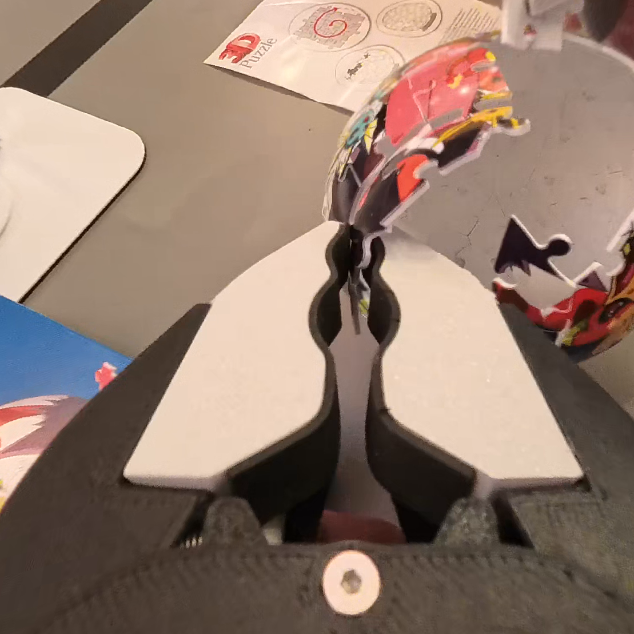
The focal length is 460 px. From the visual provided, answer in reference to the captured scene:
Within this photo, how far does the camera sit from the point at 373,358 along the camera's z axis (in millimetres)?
235

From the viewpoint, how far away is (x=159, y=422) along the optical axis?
0.247 feet

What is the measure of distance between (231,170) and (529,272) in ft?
0.753

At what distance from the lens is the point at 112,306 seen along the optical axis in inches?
10.61

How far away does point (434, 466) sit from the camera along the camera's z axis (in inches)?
2.64

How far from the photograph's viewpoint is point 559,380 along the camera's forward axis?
76 mm

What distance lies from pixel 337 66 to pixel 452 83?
236 mm

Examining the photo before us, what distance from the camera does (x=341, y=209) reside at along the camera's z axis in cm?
13.2

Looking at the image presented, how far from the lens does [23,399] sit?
200mm

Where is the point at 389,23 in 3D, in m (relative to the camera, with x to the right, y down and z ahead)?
(0.057, -0.230, 0.330)

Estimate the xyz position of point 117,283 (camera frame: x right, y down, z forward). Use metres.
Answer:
(-0.113, -0.022, 0.275)

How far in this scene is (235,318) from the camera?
0.093m

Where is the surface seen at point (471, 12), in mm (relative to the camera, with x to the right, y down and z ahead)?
(121, -238, 323)

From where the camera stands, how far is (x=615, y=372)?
21.2cm
